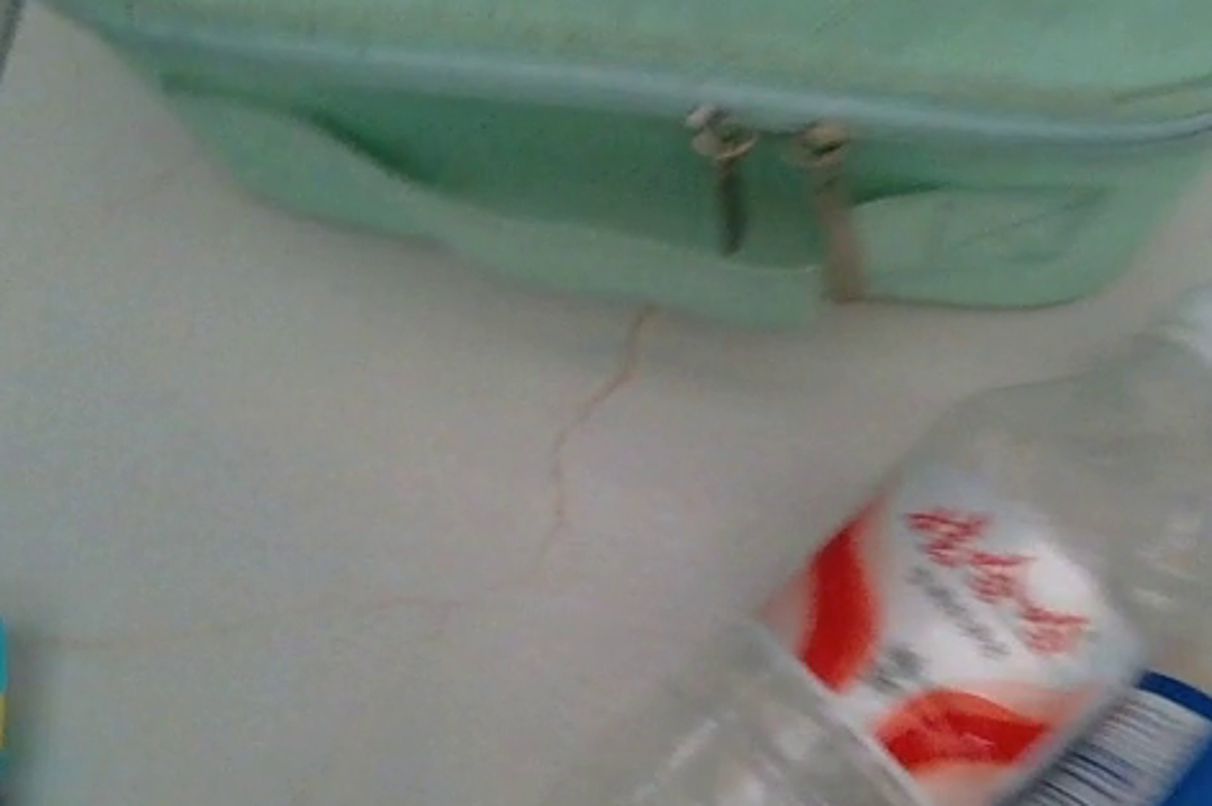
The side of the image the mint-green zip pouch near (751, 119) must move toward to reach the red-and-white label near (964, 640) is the right.
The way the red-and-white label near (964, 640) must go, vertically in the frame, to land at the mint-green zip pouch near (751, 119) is up.
